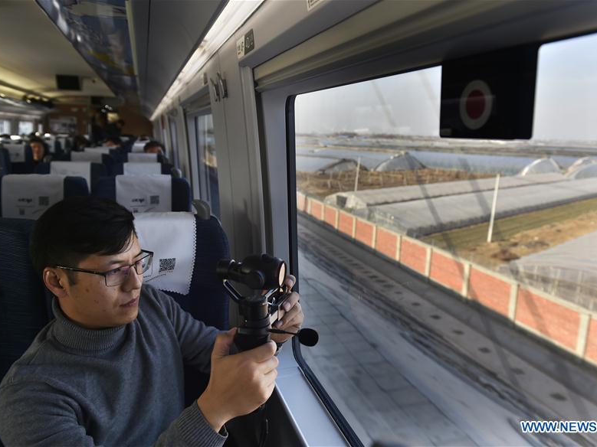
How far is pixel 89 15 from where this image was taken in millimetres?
3404

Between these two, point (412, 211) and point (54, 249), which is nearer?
point (54, 249)

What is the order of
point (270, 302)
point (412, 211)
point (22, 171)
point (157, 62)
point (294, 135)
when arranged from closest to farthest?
point (270, 302) < point (412, 211) < point (294, 135) < point (157, 62) < point (22, 171)

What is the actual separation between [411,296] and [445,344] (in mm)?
281

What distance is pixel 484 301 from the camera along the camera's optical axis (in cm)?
163

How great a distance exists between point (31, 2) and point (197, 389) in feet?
14.1

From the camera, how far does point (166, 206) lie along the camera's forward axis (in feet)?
10.8

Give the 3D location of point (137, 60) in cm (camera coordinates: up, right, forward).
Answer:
(202, -199, 532)

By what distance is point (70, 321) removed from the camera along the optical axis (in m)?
1.20

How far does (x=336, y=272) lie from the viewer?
8.98 ft

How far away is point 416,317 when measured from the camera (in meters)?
2.06

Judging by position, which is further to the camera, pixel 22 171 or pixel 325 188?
pixel 22 171

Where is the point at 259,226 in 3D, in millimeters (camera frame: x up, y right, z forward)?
(-21, -235, 2591)

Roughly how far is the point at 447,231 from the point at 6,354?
1.74 m

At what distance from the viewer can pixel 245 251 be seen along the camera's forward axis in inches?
115

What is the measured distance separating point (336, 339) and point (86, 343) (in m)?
1.69

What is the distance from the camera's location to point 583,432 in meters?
1.31

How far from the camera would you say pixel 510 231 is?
1436 mm

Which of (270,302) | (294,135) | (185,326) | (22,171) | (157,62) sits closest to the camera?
(270,302)

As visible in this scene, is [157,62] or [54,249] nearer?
[54,249]

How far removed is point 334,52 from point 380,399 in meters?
1.73

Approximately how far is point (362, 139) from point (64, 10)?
275cm

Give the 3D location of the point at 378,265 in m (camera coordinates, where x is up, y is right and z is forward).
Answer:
(-0.23, 0.43, 2.31)
